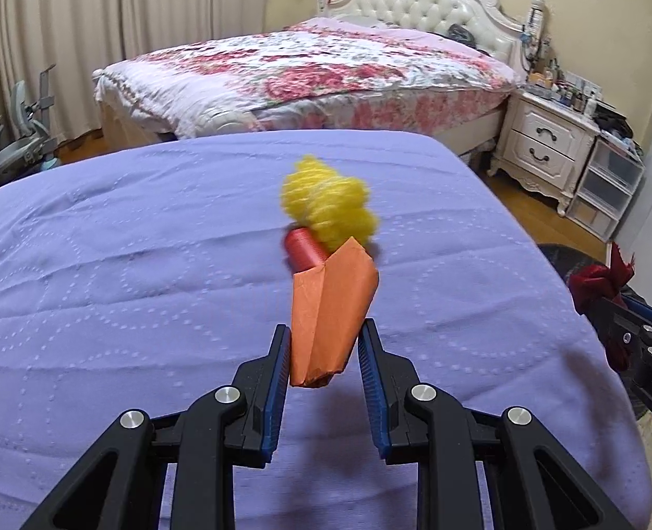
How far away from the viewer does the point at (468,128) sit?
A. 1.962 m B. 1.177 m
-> B
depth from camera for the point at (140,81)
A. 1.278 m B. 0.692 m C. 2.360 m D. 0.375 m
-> B
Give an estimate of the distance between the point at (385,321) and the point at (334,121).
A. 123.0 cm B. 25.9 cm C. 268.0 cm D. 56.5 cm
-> D
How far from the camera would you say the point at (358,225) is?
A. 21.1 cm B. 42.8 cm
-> A
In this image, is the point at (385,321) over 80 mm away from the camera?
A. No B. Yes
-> B
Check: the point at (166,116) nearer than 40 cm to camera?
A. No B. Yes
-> A
